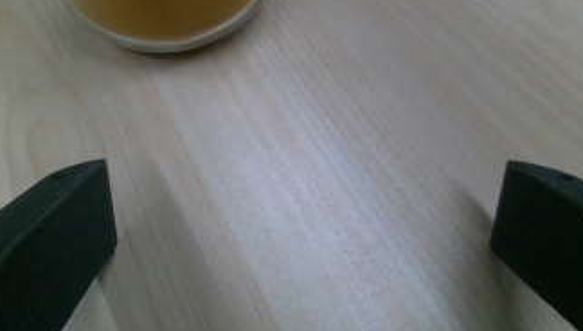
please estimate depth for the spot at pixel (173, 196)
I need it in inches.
2.8
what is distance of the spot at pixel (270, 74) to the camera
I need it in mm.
85
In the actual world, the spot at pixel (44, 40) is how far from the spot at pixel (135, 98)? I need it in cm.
2.8
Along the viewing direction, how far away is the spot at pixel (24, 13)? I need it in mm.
87
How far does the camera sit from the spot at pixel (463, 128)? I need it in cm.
8.2
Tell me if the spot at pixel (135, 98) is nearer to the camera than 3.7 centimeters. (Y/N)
N.
